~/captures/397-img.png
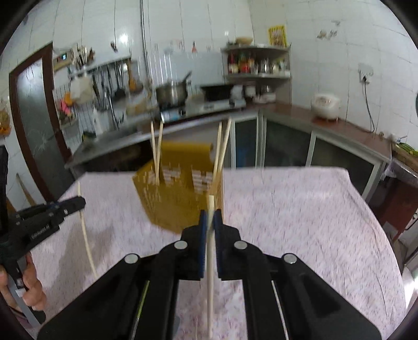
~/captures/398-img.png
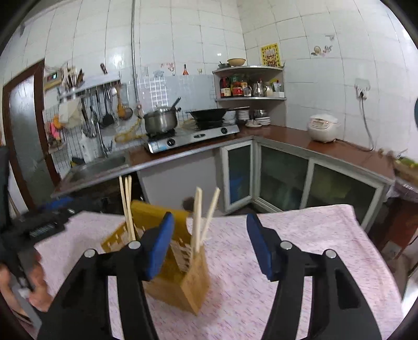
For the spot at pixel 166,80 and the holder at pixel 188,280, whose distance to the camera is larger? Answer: spot at pixel 166,80
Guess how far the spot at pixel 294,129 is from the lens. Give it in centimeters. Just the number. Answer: 143.2
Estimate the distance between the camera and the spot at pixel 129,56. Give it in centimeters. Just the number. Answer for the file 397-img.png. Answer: 98.9
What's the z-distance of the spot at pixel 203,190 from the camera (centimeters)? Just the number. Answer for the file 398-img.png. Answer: 130.4
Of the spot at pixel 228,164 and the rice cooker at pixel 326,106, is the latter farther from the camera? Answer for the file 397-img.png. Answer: No
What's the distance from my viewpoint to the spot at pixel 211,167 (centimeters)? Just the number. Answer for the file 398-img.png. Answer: 123.5
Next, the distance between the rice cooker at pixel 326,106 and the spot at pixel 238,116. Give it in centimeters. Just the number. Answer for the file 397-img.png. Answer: 70.5
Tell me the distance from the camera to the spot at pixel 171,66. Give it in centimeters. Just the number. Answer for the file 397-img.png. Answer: 126.5
